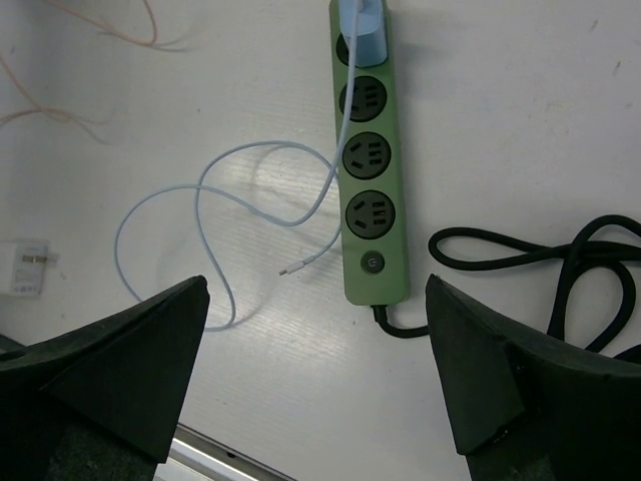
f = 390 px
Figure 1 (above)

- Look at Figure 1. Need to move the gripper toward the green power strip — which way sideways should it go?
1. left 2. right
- 2.
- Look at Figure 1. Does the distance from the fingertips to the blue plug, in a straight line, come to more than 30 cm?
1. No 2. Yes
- 1.
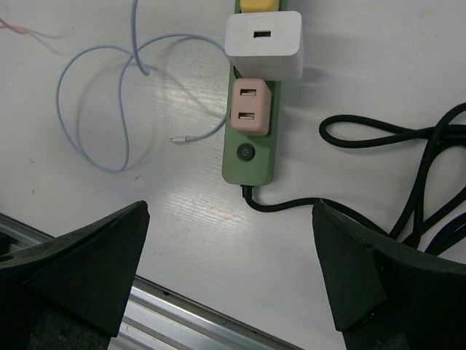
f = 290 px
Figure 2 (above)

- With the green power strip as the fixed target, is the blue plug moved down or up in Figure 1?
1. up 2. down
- 2.
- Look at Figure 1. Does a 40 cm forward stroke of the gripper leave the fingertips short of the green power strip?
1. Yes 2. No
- 2.
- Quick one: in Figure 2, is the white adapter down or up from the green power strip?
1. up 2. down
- 1.
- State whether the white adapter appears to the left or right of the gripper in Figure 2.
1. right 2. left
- 1.
